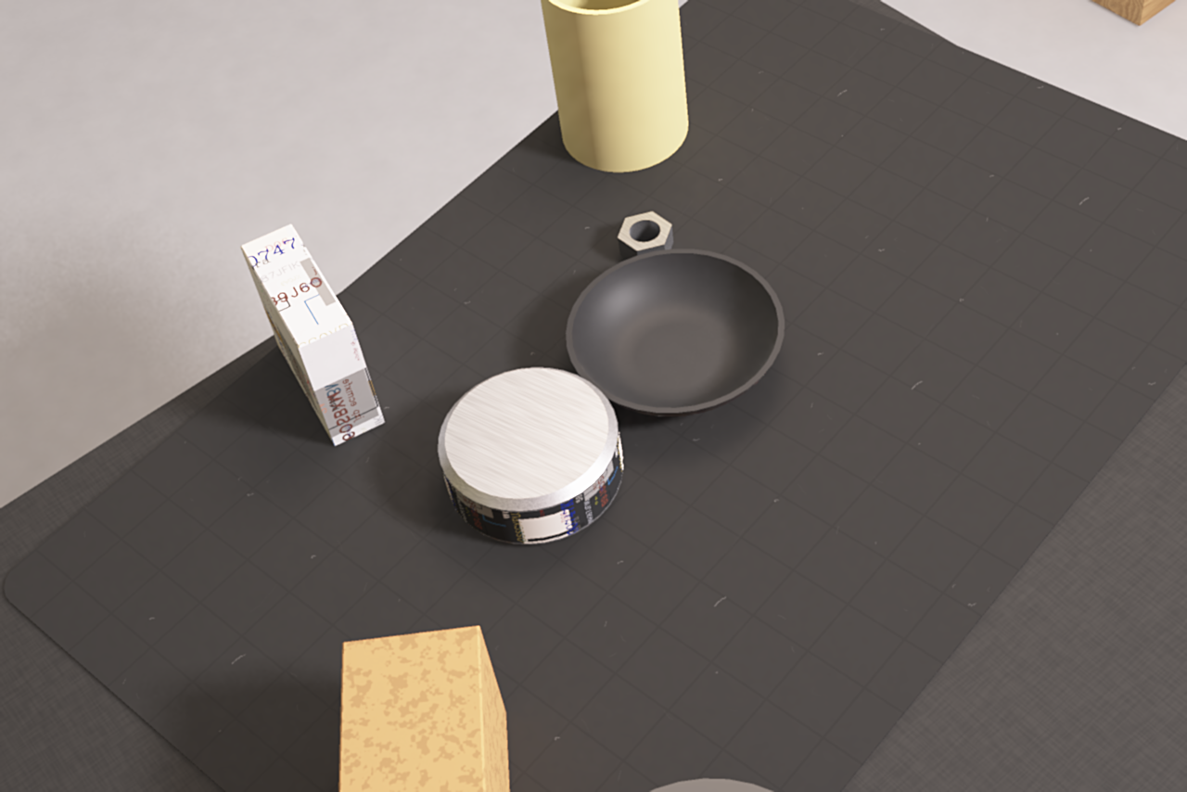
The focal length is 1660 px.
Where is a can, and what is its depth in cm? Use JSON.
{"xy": [531, 455], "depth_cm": 76.7}
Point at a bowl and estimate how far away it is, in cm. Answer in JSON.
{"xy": [675, 331], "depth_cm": 84.8}
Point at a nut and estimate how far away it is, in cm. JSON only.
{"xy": [644, 230], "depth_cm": 89.4}
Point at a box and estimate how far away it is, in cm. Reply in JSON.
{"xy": [313, 334], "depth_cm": 77.5}
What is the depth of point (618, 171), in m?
0.933
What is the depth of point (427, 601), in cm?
76.5
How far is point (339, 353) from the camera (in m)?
0.787
